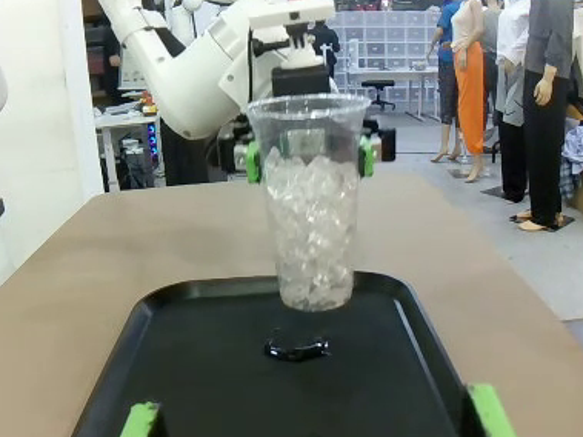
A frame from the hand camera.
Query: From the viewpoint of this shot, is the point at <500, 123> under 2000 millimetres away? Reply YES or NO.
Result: NO
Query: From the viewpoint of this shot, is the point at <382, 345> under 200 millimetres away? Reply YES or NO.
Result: NO
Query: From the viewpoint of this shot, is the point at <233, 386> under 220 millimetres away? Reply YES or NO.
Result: NO
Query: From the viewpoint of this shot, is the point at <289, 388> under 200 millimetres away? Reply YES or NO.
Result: NO
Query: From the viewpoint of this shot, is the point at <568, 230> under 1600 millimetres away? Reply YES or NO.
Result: NO
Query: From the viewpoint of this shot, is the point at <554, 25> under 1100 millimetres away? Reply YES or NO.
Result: NO
